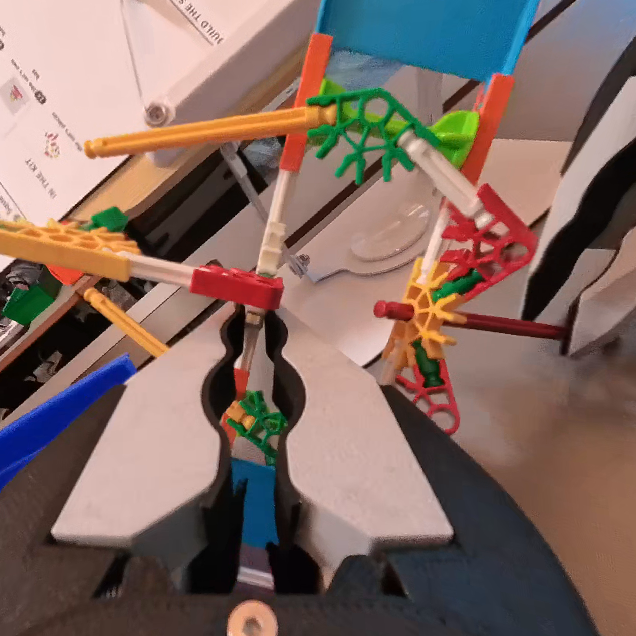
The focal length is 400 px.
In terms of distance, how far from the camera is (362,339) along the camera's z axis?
279mm

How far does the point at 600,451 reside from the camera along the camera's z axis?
0.587ft

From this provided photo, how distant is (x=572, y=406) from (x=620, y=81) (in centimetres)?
13.5

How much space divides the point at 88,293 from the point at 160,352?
4.0cm

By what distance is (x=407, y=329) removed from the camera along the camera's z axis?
5.54 inches

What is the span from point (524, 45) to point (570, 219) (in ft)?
1.138

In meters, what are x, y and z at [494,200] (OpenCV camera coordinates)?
(0.044, -0.030, 0.119)

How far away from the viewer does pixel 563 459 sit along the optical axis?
18.2 centimetres

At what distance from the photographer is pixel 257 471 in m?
0.136

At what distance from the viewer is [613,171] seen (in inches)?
7.43

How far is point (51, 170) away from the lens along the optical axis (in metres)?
0.202

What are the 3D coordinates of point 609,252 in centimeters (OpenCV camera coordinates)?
(14.7, -3.1, 24.3)

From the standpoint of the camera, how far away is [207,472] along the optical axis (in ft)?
0.225

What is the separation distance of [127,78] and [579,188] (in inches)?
8.67

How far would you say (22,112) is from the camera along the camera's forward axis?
0.207 m

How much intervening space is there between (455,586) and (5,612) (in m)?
0.062

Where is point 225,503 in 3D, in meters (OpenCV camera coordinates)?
(-0.019, 0.037, 0.074)
